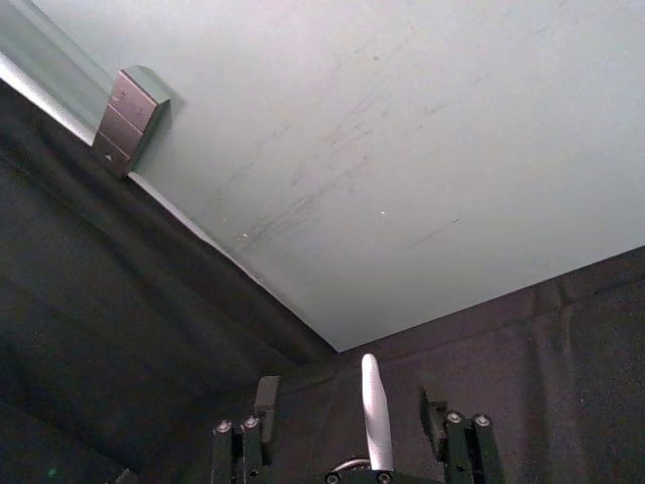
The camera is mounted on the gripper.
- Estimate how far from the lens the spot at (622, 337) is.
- I'd say 280 mm.
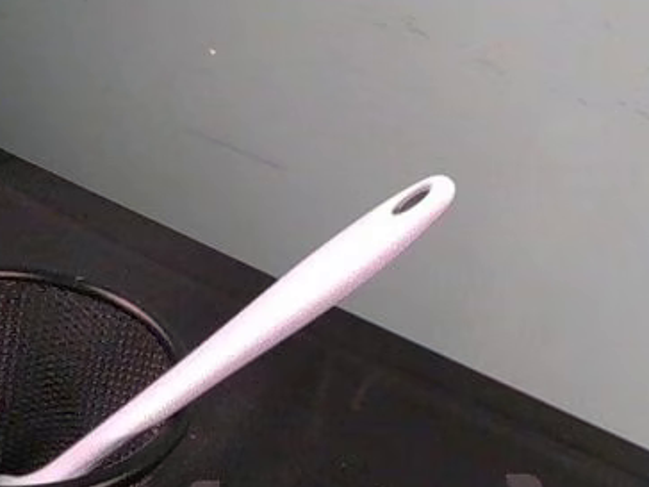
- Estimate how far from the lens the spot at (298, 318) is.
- I'd say 164 mm.
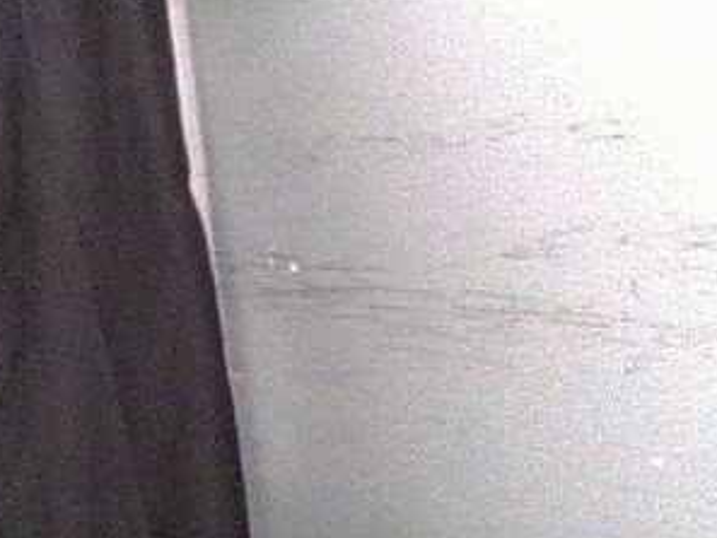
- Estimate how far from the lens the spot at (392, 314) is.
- I'd say 843 mm.
